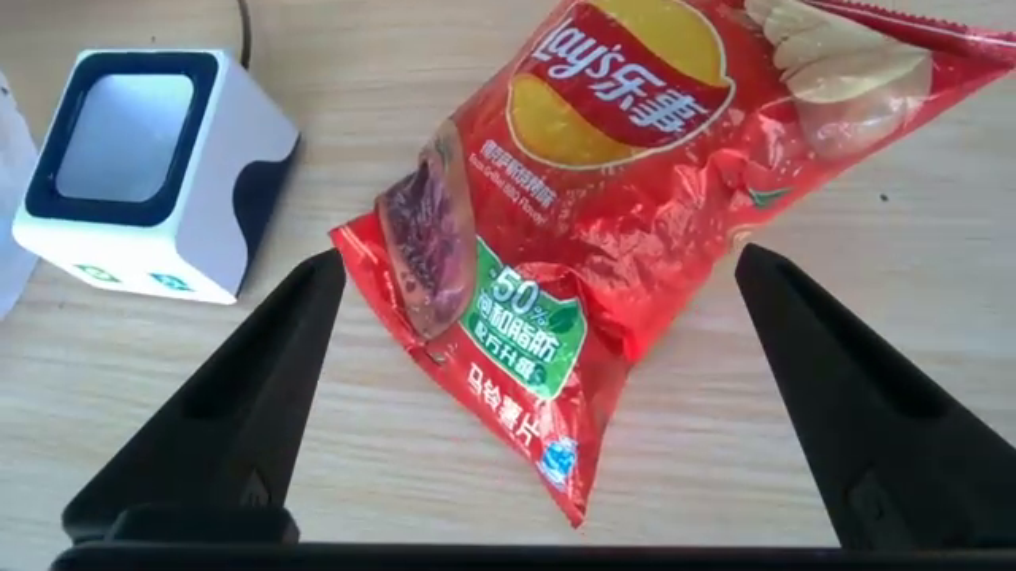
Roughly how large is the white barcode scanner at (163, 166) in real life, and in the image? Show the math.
True span ~ 13.6 cm
Edges: (116, 288), (208, 50)
Span in pixels = sqrt((208 - 116)**2 + (288 - 50)**2) = 255 px
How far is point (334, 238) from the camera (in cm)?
25.5
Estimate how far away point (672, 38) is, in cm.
18.1
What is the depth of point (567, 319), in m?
0.17
